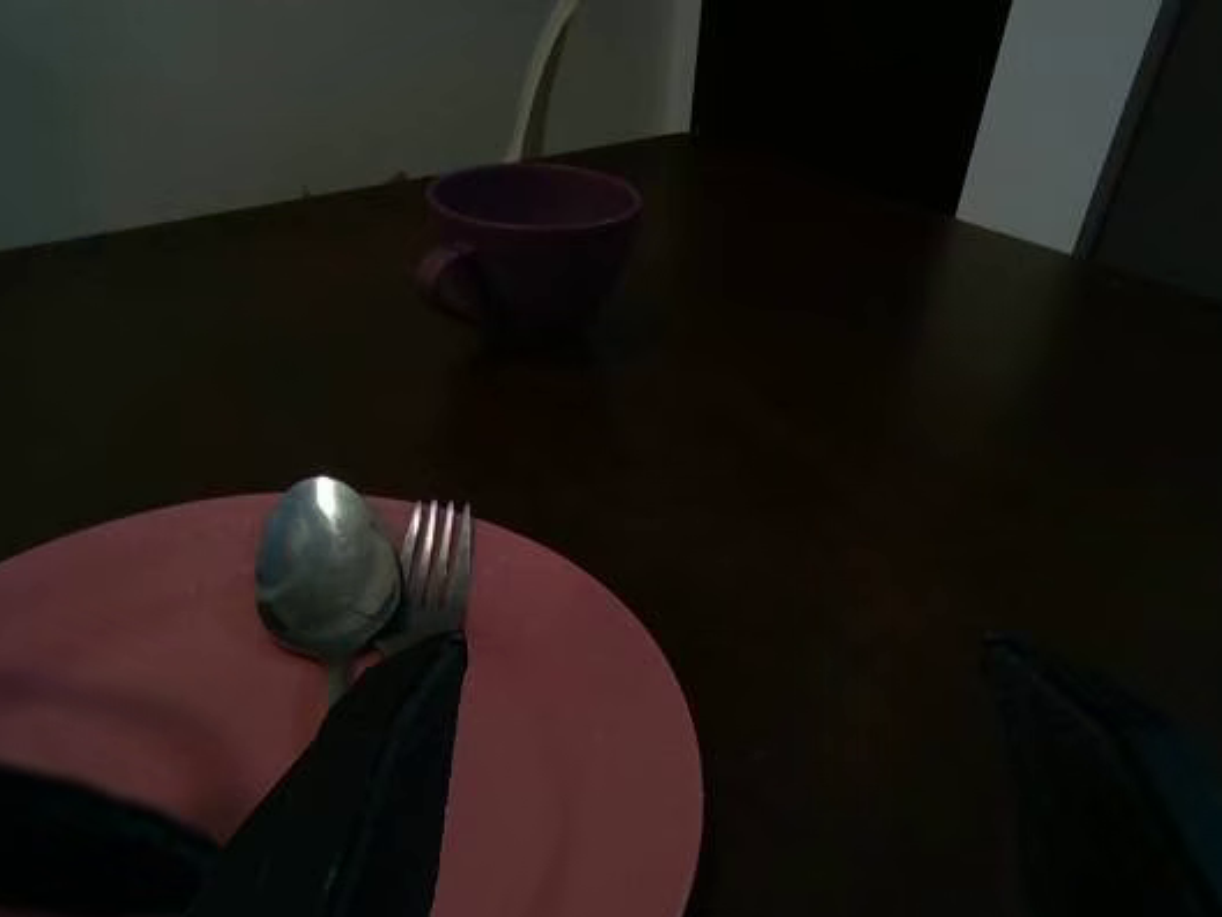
[INFO] the spoon @ x=329, y=584 camera distance: 10 inches
